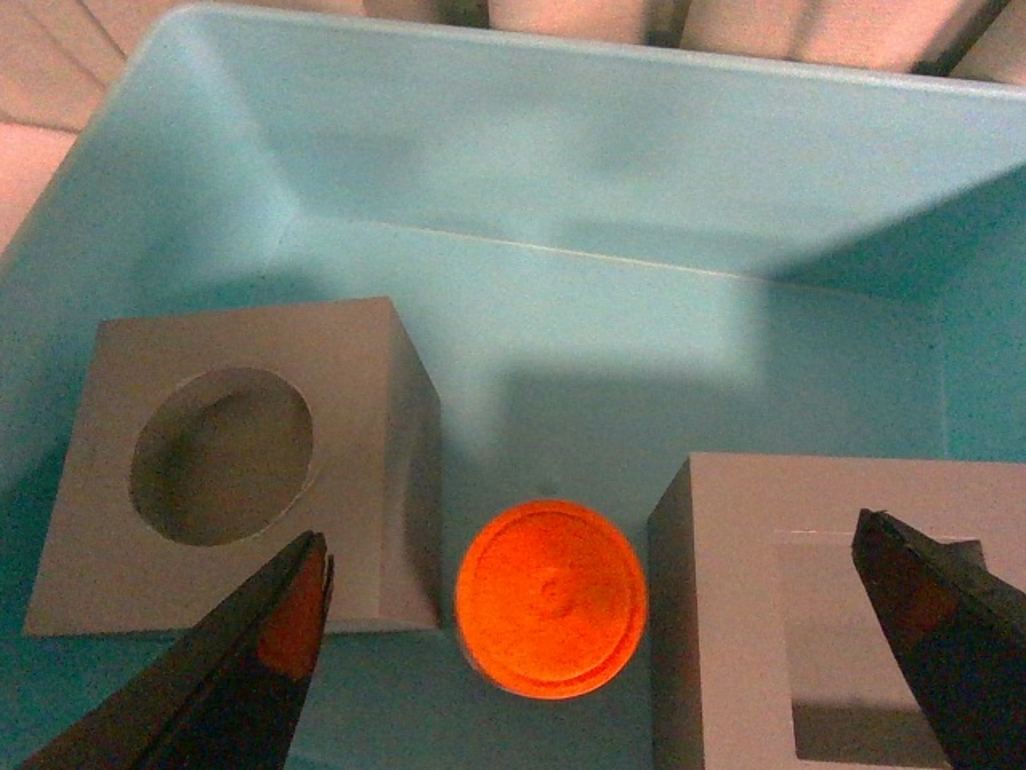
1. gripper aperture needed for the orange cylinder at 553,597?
Roughly 4.8 cm.
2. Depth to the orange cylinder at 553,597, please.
About 15.9 cm.
